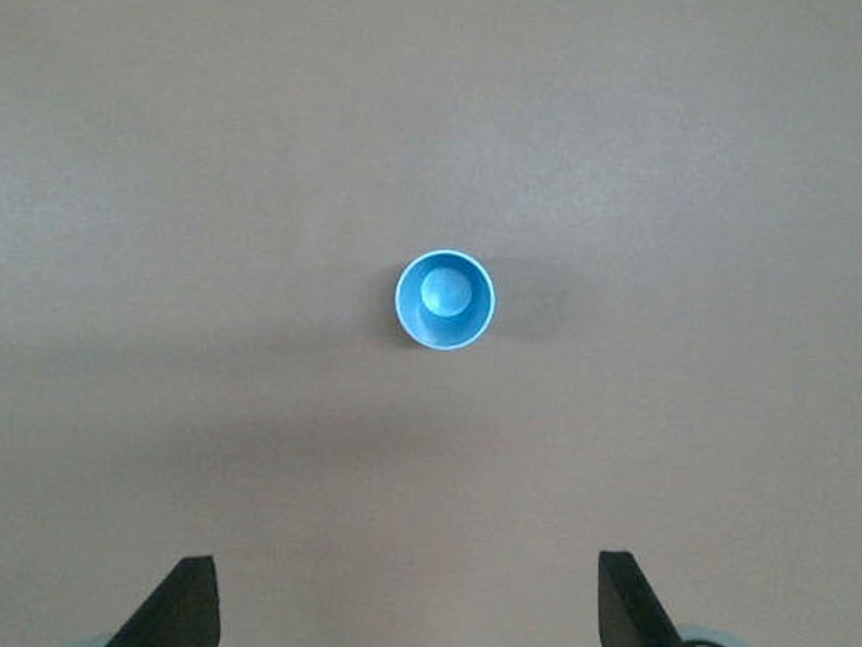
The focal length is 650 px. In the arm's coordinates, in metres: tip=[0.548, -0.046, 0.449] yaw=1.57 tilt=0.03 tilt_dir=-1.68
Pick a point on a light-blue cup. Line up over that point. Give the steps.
Light-blue cup: at (444, 292)
Spot straight below the gripper: (448, 345)
Gap right in the image ≈ -0.005 m
Gap up in the image ≈ 0.044 m
Image right, in the arm's axes = (cos(yaw), sin(yaw)) = (cos(1.57), sin(1.57)) = (0.001, 1.000)
Image up, in the arm's axes = (-sin(yaw), cos(yaw)) = (-1.000, 0.001)
Move = gap right × image right + gap up × image up = -0.005 × (0.001, 1.000) + 0.044 × (-1.000, 0.001) = (-0.044, -0.005) m
Target = tip + move = (0.548, -0.046) + (-0.044, -0.005) = (0.504, -0.051) m
Distance to move = √((-0.044)² + (-0.005)²) = 0.044 m
Lined up before moving (within 0.02 m)? 0.044 ≥ 0.02, so no
